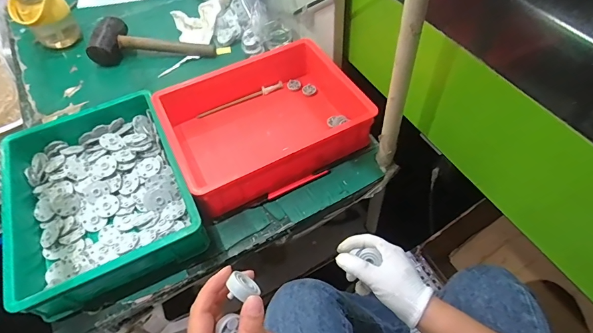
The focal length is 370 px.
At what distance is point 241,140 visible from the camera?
0.765 metres

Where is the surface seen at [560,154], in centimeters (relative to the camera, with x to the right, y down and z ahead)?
(32.9, -1.5, 45.8)

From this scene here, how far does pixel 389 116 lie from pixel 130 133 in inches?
18.98

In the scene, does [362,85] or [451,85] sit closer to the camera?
[451,85]

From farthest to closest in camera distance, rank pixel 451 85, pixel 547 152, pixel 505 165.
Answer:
pixel 451 85
pixel 505 165
pixel 547 152

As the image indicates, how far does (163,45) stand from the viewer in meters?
0.928

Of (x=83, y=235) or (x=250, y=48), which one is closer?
(x=83, y=235)

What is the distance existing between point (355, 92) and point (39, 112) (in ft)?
2.260

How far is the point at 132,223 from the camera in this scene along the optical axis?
2.079 feet

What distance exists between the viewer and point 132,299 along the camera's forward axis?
56.7 centimetres

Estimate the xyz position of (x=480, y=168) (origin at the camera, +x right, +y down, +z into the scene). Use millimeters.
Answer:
(296, 4, 592)

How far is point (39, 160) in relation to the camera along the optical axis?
69.5 centimetres

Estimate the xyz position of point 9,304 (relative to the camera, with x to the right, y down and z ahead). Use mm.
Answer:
(-370, 178, 486)

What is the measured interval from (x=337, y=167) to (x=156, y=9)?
0.798 meters

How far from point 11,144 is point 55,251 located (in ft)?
0.736

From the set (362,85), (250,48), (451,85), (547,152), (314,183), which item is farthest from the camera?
(250,48)

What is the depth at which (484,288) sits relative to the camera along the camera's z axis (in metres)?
0.491

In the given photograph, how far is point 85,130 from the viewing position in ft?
2.384

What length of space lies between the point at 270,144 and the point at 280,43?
1.016ft

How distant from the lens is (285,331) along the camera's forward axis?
1.677 ft

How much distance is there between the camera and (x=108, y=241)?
0.611m

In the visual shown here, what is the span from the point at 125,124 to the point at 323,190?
1.328 feet

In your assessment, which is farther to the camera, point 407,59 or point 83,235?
point 83,235
